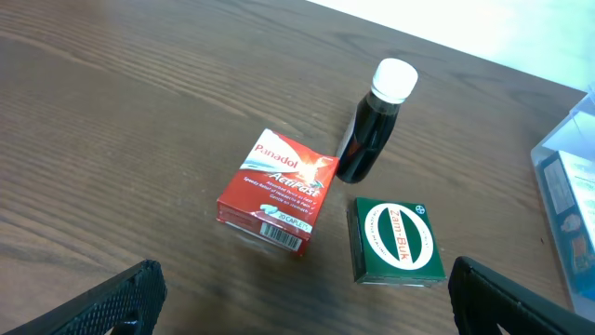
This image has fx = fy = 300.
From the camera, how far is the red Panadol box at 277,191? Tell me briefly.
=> Approximately 22.9 centimetres.
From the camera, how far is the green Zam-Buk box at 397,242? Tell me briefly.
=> Approximately 22.8 centimetres.
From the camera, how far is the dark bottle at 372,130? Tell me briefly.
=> Approximately 24.2 centimetres.
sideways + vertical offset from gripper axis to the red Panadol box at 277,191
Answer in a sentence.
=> The in-plane displacement from the gripper axis to the red Panadol box at 277,191 amounts to 1.6 centimetres to the left and 4.5 centimetres down.
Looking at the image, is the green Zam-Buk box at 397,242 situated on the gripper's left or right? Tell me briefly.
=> Going by the photo, right.
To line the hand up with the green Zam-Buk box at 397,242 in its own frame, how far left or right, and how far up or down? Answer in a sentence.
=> It's 7.5 centimetres to the right and 7.9 centimetres down in the gripper's frame.
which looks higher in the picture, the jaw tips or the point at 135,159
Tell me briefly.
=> In the picture, the point at 135,159 appears higher than the jaw tips.
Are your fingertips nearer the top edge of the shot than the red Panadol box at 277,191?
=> No.
